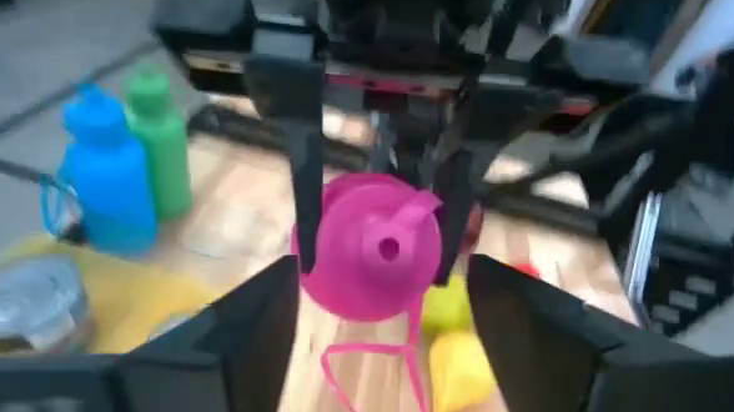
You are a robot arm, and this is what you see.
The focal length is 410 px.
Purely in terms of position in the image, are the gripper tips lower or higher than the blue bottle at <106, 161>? Lower.
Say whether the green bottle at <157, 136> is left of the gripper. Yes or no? Yes.
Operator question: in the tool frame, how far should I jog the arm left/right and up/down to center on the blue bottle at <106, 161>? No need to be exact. 25 centimeters to the left / 4 centimeters down.
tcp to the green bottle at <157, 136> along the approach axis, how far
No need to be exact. 35 centimeters.
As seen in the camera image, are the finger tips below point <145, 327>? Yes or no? No.
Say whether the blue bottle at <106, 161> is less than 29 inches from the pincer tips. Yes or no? Yes.
